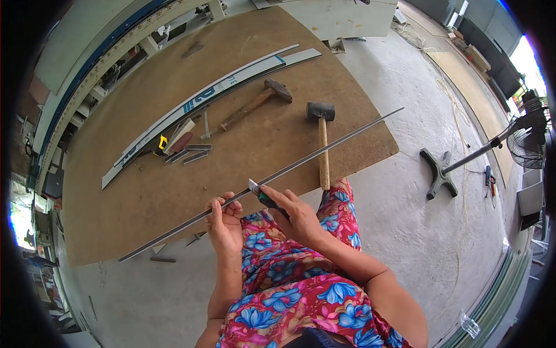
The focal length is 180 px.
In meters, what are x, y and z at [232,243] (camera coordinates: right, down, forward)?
(-0.094, 0.127, 0.307)

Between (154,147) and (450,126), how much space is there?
6.757 ft

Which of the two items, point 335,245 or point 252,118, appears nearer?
point 335,245

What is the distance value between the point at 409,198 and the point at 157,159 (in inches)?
53.28

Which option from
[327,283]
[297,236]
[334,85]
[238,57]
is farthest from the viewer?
[238,57]

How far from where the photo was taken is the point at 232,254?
301mm

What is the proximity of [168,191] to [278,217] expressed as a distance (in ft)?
1.33

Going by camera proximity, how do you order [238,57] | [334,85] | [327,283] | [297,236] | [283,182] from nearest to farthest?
1. [327,283]
2. [297,236]
3. [283,182]
4. [334,85]
5. [238,57]

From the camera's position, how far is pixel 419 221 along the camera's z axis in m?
0.89

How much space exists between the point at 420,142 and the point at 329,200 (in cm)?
102.6

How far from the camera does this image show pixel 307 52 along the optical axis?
0.59 m

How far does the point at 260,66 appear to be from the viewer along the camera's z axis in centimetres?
56.7

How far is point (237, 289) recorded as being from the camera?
1.017ft

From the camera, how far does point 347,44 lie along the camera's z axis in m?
1.27

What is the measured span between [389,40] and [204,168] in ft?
7.27

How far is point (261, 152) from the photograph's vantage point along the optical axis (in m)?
0.52

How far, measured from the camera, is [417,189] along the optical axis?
0.95 meters

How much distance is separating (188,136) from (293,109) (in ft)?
1.19

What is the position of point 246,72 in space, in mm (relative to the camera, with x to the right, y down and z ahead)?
(-135, -372, 566)

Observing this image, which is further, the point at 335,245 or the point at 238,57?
the point at 238,57

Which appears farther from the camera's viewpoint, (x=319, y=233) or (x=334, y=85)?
(x=334, y=85)

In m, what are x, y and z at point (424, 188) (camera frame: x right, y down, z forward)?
(0.966, 0.092, 0.951)

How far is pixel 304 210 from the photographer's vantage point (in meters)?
0.33
